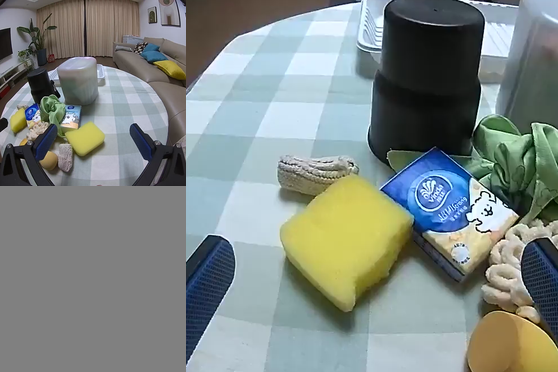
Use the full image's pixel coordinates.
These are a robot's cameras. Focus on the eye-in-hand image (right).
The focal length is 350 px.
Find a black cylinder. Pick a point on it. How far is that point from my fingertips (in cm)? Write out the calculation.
Where the fingertips would meet: pixel (375, 233), depth ≈ 13.1 cm
Black cylinder: pixel (427, 75), depth ≈ 21.5 cm
Forward = object depth − fingertip depth = 21.5 − 13.1 = 8.4 cm
Right of the fingertips ≈ 3.3 cm
Down from the fingertips ≈ -7.7 cm
Straight-line distance = √(forward² + right² + down²) = √(8.4² + 3.3² + (-7.7)²) = 11.9 cm
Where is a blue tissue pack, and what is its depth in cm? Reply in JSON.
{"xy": [450, 213], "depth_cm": 19.4}
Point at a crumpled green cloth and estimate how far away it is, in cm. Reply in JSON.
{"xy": [543, 171], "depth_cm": 18.0}
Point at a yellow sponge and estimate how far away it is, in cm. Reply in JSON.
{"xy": [345, 241], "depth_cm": 18.1}
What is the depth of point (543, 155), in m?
0.18
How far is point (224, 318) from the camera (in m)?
0.16
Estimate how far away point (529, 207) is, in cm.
19.4
